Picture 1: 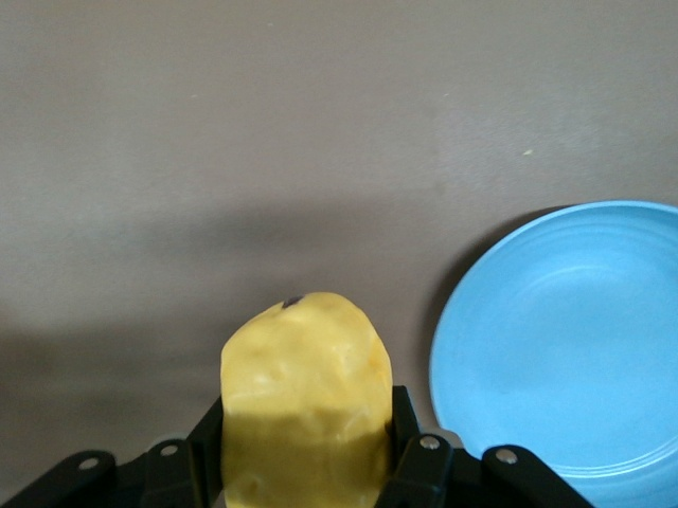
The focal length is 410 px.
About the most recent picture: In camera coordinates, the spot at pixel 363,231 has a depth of 10.2 in.
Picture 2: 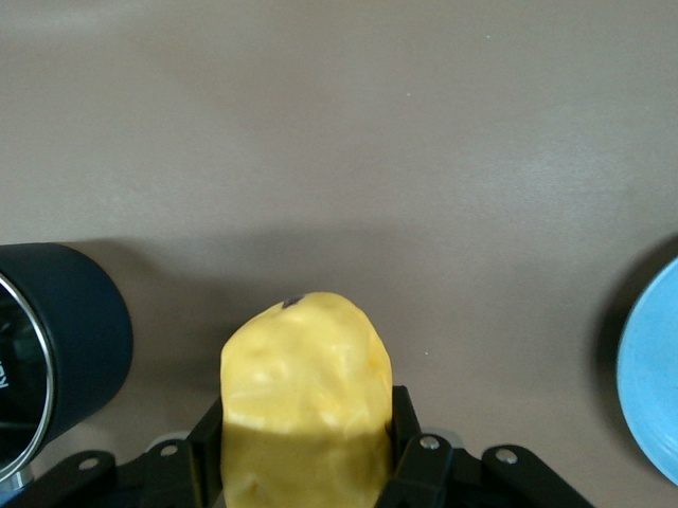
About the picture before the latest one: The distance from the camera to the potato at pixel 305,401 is 5.0 in.
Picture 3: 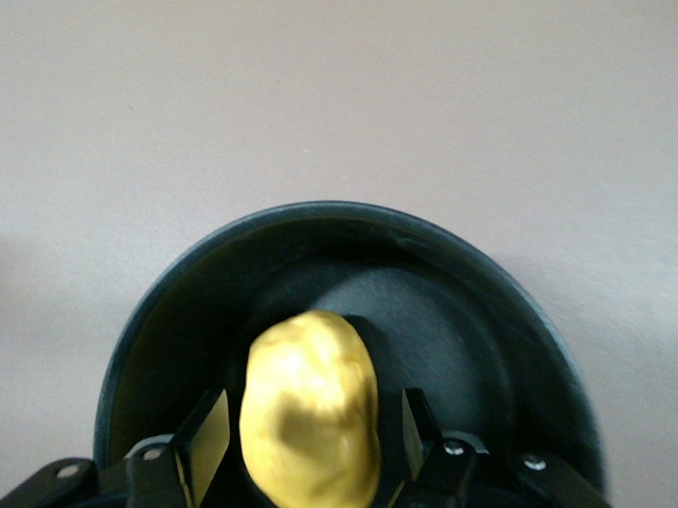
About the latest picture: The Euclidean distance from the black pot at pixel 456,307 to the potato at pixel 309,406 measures 3.4 in.
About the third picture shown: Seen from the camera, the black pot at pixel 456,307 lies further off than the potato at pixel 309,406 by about 1.4 in.
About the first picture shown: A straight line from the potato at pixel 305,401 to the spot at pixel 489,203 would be 6.9 in long.
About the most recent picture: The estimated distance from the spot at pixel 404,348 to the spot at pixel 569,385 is 3.9 in.
